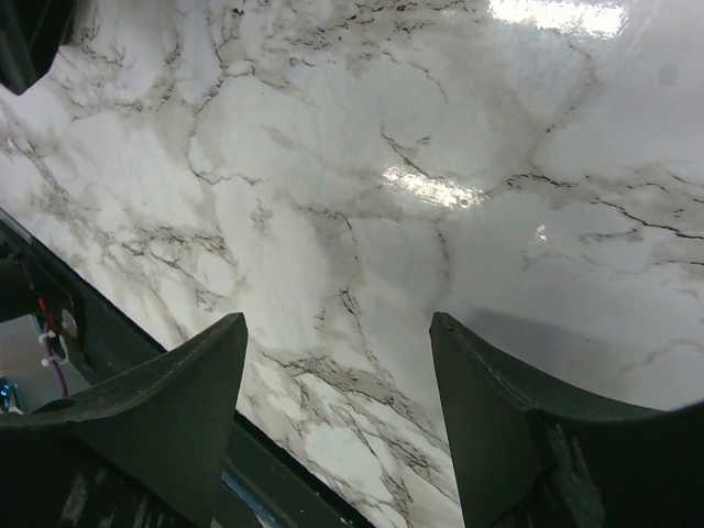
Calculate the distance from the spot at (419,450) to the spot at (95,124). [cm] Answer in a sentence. The actual distance between the spot at (419,450) and the spot at (95,124) is close to 28.5 cm.
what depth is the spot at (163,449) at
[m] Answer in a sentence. The camera is separated from the spot at (163,449) by 0.084 m.
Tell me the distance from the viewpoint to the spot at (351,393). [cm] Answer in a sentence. From the viewpoint of this photo, the spot at (351,393) is 21.0 cm away.
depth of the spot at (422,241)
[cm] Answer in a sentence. The spot at (422,241) lies at roughly 16.1 cm from the camera.
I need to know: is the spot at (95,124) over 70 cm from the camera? nope
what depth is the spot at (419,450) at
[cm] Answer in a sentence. The spot at (419,450) has a depth from the camera of 19.4 cm.
